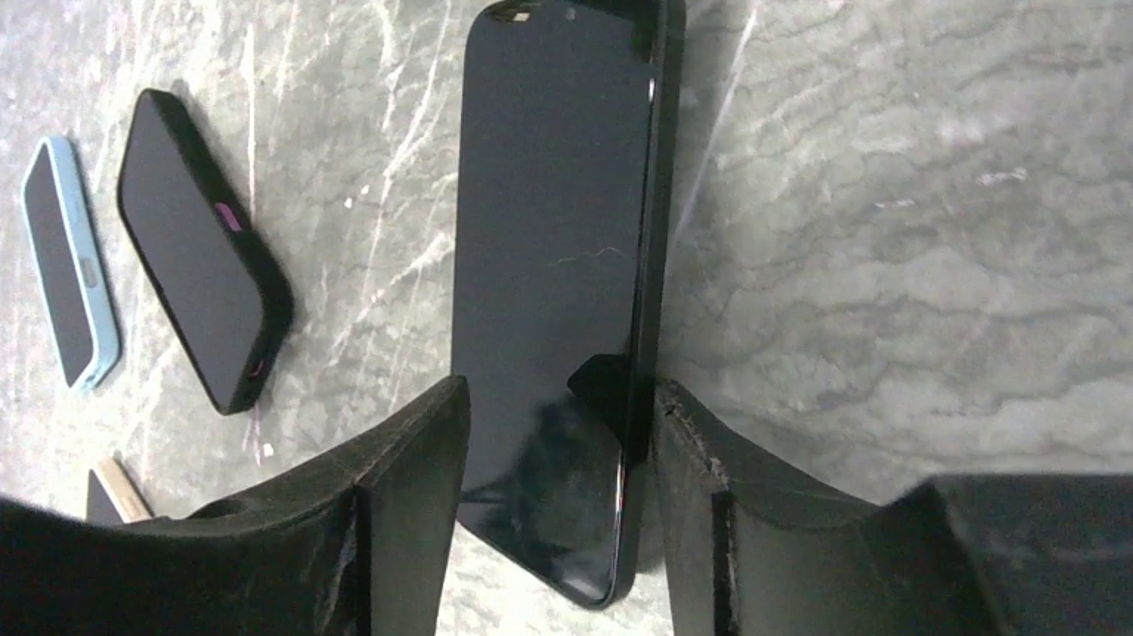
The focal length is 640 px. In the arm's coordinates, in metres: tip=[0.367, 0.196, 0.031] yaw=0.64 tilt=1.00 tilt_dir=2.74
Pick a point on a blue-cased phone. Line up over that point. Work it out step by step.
Blue-cased phone: at (74, 298)
Where the gripper would land: (573, 388)
Offset right in the picture: about -0.375 m
Offset up in the picture: about 0.015 m
Picture right, in the arm's axes = (cos(yaw), sin(yaw)) = (cos(0.64), sin(0.64)) = (0.802, 0.597)
Picture up, in the arm's axes = (-sin(yaw), cos(yaw)) = (-0.597, 0.802)
Move = offset right * picture right + offset up * picture up = -0.375 * (0.802, 0.597) + 0.015 * (-0.597, 0.802) = (-0.310, -0.212) m
Goal = tip + move = (0.367, 0.196) + (-0.310, -0.212) = (0.057, -0.016) m
Length of the move = sqrt((-0.310)^2 + (-0.212)^2) = 0.376 m
Lined up before moving (within 0.02 m)? 0.376 >= 0.02, so no
